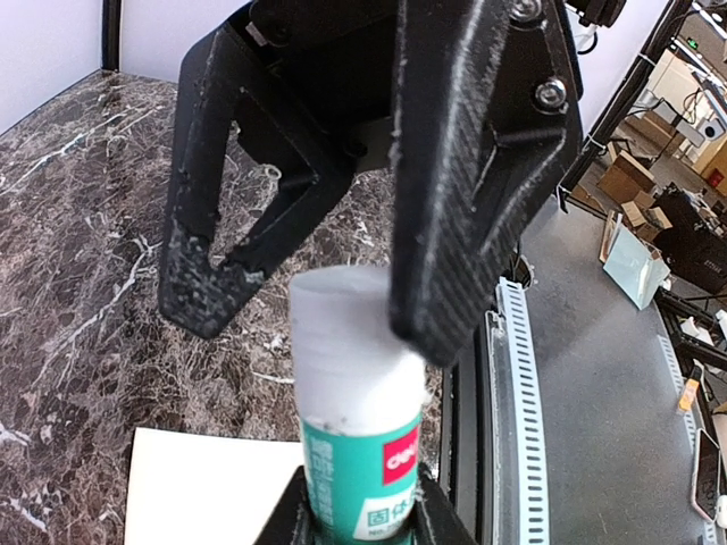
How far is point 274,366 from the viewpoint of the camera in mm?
336

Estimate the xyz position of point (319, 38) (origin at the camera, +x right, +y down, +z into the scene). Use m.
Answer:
(-0.009, -0.062, 0.090)

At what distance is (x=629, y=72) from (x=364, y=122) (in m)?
0.729

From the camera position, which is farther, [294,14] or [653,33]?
[653,33]

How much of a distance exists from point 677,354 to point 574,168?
43.1 cm

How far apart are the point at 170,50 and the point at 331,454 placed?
84.9 centimetres

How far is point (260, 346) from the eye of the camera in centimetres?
34.6

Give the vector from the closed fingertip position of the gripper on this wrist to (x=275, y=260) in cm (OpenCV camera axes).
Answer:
(-2.3, -5.8, 1.0)

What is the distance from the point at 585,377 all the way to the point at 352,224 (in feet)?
1.199

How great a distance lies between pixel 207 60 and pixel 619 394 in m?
0.575

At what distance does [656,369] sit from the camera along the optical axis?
490 millimetres

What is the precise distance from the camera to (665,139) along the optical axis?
10.983ft

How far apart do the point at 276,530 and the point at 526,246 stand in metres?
0.599

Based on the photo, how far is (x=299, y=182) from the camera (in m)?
0.120

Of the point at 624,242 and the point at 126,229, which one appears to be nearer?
the point at 126,229

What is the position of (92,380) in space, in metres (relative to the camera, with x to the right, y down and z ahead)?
(-0.221, 0.090, 0.270)

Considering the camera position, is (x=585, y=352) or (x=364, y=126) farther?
(x=585, y=352)

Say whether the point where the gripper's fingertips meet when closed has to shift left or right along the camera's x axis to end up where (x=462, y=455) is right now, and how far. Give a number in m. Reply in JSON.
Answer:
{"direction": "right", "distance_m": 0.099}

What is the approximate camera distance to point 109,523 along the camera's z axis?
20.5 centimetres

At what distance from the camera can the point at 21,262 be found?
1.011 ft

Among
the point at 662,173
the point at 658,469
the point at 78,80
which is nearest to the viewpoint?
the point at 658,469

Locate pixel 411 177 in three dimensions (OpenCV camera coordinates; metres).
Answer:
(0.007, -0.012, 0.045)

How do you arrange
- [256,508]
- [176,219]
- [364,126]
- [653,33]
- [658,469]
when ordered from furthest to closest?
1. [653,33]
2. [658,469]
3. [256,508]
4. [364,126]
5. [176,219]

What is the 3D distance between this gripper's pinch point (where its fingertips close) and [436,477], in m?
0.261

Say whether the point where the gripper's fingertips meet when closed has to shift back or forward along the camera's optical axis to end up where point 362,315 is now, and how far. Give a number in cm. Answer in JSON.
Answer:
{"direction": "back", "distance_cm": 3.6}

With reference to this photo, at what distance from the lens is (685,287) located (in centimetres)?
254.0

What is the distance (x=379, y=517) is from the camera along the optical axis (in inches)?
2.57
